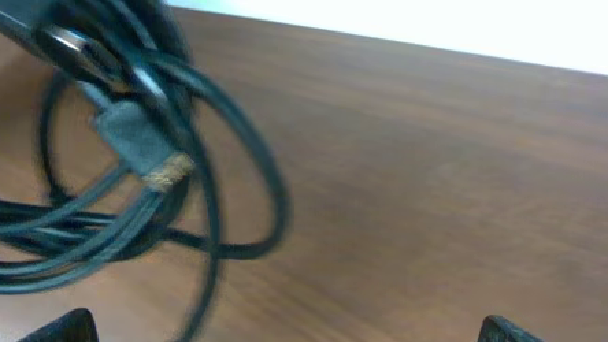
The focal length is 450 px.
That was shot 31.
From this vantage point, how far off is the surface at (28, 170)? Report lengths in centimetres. 65.6
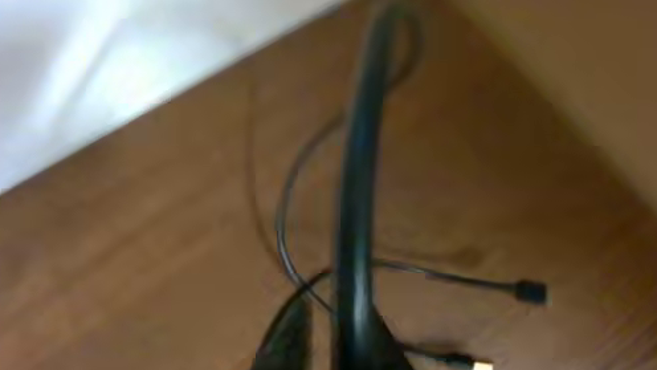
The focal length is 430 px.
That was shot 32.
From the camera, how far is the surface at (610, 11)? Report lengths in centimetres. 31.2
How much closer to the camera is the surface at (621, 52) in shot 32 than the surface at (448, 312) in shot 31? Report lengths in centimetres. 5.8
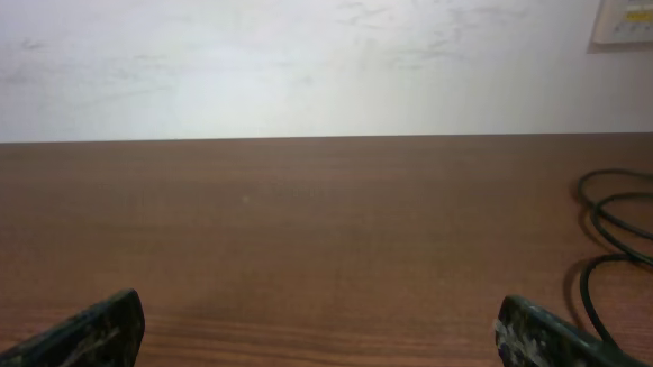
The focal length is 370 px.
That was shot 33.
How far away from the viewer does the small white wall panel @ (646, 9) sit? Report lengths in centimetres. 49.1
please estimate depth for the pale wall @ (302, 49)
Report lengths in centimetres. 56.2
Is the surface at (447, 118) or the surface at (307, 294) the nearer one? surface at (307, 294)
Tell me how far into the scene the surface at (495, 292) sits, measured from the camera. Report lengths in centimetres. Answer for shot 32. 35.0
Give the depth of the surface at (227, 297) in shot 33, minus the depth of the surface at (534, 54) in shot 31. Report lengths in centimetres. -21.7
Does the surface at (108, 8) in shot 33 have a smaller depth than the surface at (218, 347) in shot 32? no
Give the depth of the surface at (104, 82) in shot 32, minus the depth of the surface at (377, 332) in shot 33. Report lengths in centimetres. 5.7
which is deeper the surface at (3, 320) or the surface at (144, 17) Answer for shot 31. surface at (3, 320)
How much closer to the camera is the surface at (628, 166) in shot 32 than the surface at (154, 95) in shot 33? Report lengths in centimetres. 24.3
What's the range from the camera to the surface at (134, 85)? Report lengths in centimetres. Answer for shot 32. 36.7
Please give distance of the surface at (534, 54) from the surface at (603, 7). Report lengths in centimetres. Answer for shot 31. 8.8
